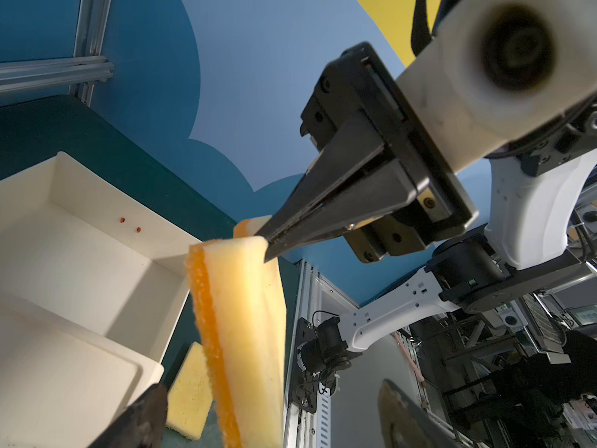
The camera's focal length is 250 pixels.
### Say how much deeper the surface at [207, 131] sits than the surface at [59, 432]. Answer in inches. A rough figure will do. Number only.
19

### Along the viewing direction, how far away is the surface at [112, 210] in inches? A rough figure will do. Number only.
11

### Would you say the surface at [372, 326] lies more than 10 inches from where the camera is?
Yes

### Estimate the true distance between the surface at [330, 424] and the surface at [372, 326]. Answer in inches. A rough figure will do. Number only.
9

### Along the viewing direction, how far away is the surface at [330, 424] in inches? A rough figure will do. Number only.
20

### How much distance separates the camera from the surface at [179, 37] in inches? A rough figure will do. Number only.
20

